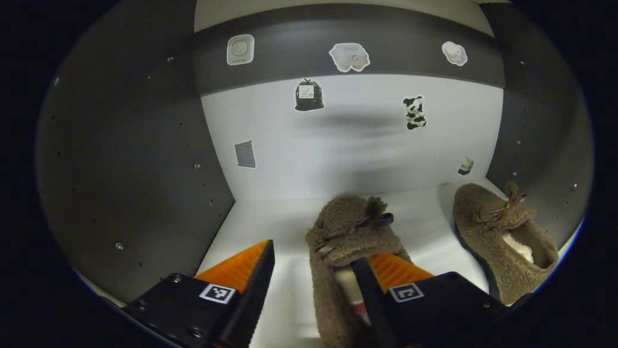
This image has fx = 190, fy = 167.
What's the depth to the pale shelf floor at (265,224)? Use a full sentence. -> The depth of the pale shelf floor at (265,224) is 25.5 centimeters.
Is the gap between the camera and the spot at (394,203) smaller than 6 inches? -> nope
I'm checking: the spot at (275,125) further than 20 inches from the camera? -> nope
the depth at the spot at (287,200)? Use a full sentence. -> The spot at (287,200) has a depth from the camera of 29.9 centimeters.
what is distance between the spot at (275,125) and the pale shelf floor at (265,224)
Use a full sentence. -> The spot at (275,125) and the pale shelf floor at (265,224) are 15.4 centimeters apart.
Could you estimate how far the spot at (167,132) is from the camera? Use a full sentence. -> The spot at (167,132) lies at roughly 15.6 centimeters from the camera.
